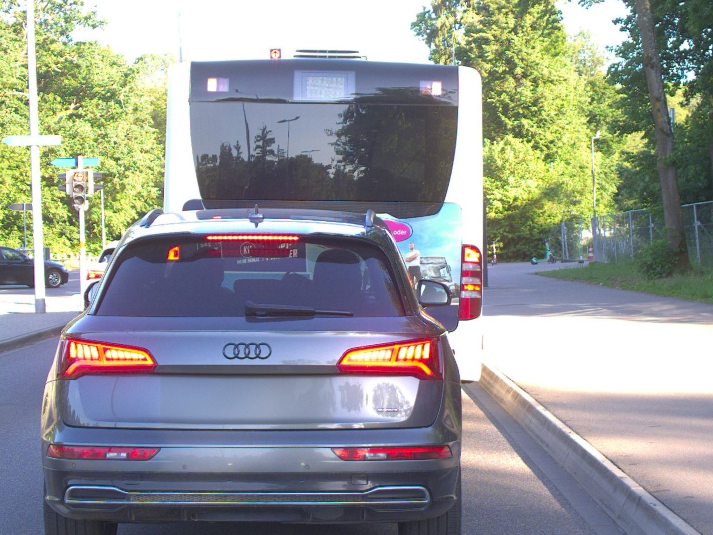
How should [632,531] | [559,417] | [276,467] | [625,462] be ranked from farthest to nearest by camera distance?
[559,417], [625,462], [632,531], [276,467]

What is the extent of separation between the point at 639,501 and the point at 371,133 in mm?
4685

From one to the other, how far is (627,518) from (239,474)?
2.80m

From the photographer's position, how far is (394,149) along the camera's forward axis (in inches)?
485

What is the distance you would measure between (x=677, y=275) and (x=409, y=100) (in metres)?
27.5

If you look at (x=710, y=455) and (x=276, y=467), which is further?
(x=710, y=455)

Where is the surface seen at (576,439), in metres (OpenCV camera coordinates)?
(1.50, 1.16, 10.90)

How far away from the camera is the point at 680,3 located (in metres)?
44.2

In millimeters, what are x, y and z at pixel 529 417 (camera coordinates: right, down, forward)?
(1447, 1242, 13362)

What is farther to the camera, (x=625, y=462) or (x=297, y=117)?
(x=297, y=117)

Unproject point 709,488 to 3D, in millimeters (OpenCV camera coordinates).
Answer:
(1883, 1171, 8540)

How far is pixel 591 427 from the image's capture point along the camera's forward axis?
1131 centimetres

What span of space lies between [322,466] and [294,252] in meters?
1.00

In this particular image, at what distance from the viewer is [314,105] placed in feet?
40.5

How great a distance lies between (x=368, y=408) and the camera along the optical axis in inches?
260

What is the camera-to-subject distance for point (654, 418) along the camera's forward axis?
1177 cm

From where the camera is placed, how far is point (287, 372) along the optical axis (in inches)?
260

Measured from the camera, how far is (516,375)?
15.4 m

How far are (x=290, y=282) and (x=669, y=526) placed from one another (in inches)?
92.4

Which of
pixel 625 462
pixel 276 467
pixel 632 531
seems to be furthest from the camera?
pixel 625 462

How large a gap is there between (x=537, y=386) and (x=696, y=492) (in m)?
6.08

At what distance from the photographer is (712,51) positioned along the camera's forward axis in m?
47.3
